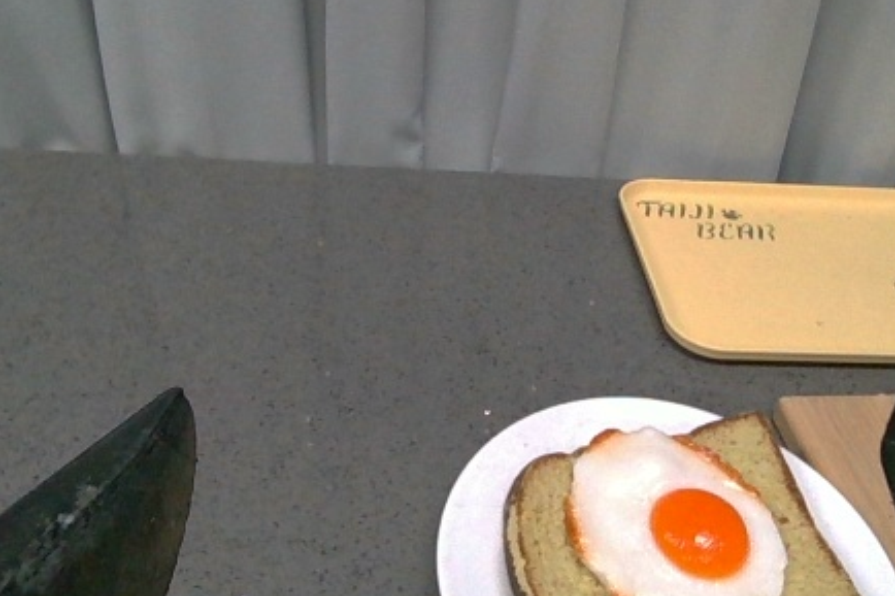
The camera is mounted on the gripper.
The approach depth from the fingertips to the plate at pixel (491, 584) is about 16.0 cm.
